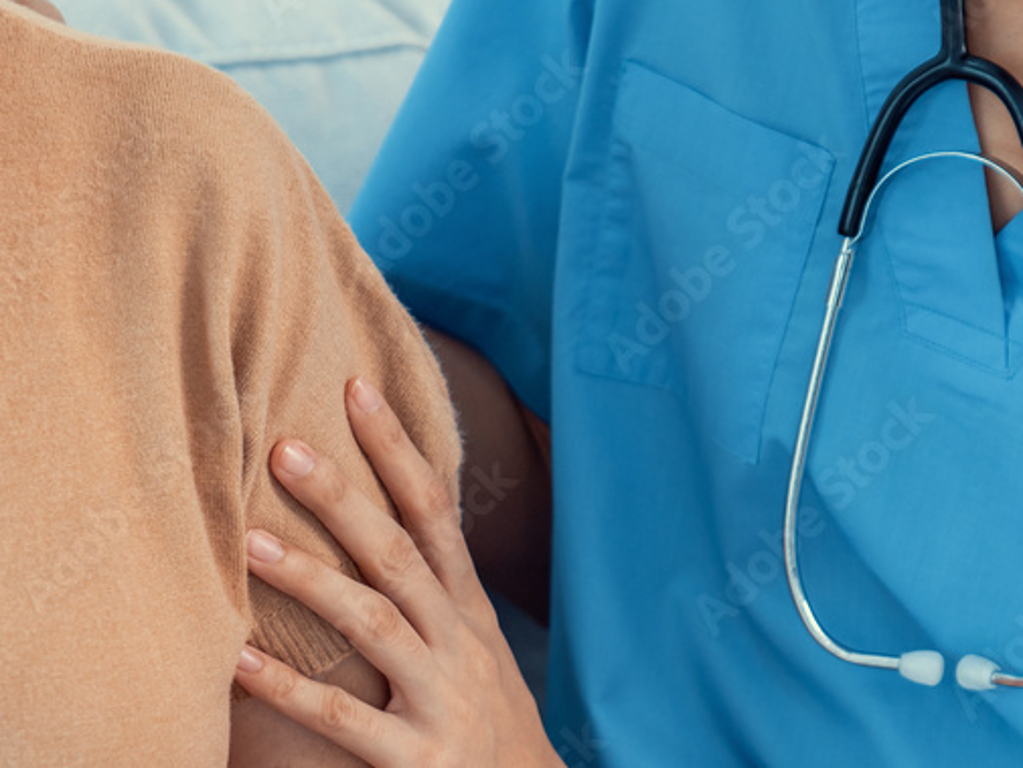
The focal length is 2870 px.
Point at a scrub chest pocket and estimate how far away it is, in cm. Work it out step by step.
Location: (697, 252)
Opposite edges: (693, 90), (705, 438)
Span in the image = √((705 − 693)² + (438 − 90)²) = 348 px
Actual span ≈ 12.6 cm
Depth = focal length × actual span / span in the image = 2870 × 12.6 / 348 = 103.9 cm
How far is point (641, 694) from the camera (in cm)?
106.6
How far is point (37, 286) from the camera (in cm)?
85.0
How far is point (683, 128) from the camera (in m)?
1.036
